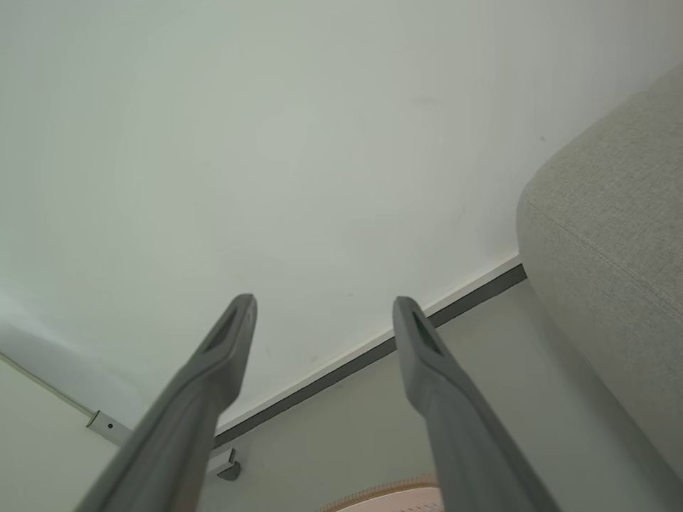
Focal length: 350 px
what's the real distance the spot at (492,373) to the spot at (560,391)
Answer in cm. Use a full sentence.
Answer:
The spot at (492,373) and the spot at (560,391) sit about 12 centimetres from each other.
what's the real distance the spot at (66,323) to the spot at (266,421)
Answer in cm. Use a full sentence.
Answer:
The spot at (66,323) and the spot at (266,421) sit about 60 centimetres from each other.
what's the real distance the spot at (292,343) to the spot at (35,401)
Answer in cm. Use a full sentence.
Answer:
The spot at (292,343) and the spot at (35,401) sit about 60 centimetres from each other.
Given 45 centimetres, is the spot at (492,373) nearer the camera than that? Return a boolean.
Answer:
False
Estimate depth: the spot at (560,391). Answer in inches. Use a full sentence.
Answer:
The spot at (560,391) lies at roughly 22 inches from the camera.
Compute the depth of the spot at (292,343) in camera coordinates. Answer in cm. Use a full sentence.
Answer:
The camera sees the spot at (292,343) at a depth of 86 centimetres.
